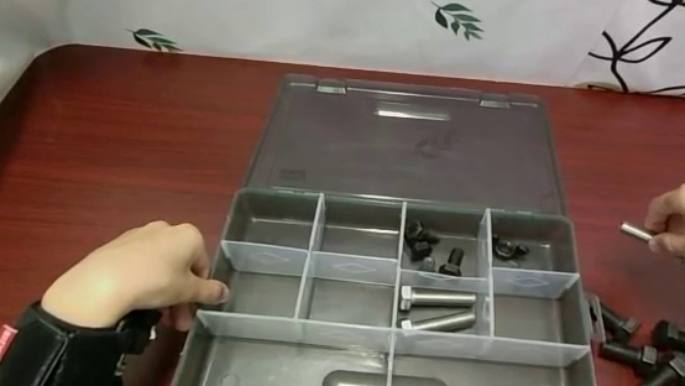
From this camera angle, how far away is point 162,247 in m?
0.393

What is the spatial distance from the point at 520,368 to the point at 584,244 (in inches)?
6.51

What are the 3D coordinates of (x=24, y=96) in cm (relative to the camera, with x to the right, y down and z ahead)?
(-34.5, -11.9, 65.6)

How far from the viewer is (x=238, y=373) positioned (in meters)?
0.461

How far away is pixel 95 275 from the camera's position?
36.9cm

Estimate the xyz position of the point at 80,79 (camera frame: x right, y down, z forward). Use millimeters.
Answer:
(-293, -143, 671)

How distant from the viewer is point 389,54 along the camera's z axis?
0.646 metres

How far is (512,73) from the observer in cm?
64.4

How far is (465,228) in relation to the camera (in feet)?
1.760

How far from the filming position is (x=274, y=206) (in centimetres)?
52.5

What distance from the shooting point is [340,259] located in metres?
0.490

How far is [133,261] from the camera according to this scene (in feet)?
1.236

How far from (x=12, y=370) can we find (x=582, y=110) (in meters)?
0.593

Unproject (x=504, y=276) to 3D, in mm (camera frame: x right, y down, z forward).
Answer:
(141, 80, 488)
